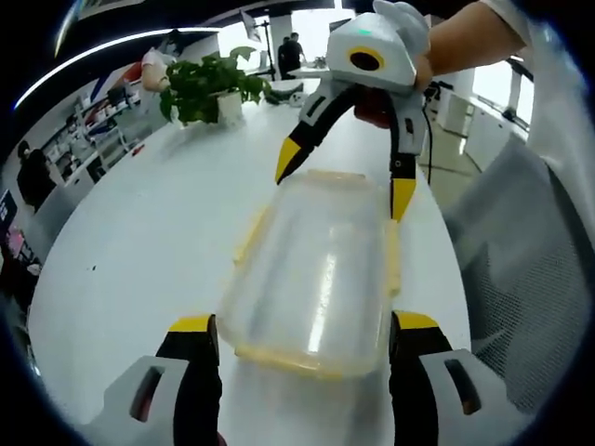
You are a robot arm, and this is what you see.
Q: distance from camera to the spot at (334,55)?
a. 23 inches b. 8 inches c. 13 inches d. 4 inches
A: d. 4 inches
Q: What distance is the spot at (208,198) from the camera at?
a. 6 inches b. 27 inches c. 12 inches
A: c. 12 inches
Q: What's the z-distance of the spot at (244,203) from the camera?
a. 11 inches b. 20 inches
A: a. 11 inches
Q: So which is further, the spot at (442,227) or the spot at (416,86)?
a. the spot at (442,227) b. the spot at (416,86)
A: a. the spot at (442,227)
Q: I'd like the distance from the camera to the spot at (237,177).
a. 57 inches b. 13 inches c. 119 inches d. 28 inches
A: b. 13 inches
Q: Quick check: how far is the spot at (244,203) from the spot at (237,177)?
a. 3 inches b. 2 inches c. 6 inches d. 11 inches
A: a. 3 inches
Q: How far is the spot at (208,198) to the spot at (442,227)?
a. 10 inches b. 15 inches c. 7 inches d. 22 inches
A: b. 15 inches
